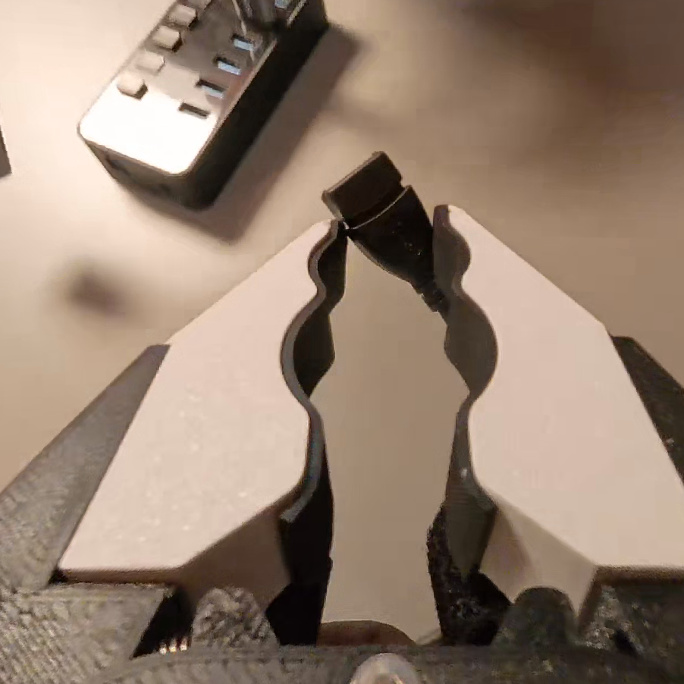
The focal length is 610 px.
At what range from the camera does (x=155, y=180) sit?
0.22 metres

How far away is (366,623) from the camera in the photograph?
0.18 m

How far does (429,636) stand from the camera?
18.2 centimetres

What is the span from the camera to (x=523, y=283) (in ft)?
0.34

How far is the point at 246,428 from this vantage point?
8.3 cm

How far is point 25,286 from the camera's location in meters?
0.23

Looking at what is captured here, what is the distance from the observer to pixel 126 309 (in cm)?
22.4
